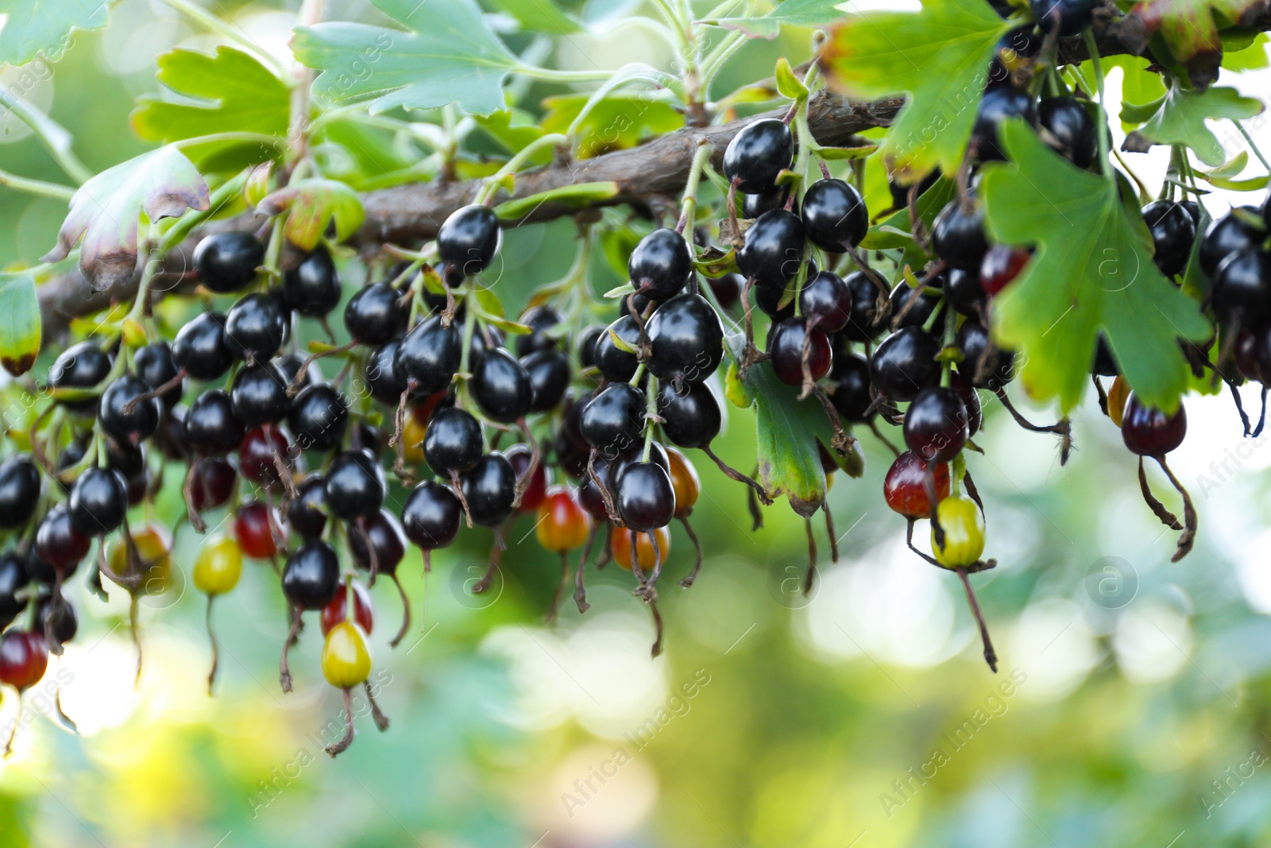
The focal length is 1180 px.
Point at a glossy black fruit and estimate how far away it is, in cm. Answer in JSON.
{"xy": [685, 339], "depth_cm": 14.9}
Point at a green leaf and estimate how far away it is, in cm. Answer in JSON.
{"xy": [1083, 279], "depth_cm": 13.4}
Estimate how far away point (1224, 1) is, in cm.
13.5
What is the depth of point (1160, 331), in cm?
13.6
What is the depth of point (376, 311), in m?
0.180
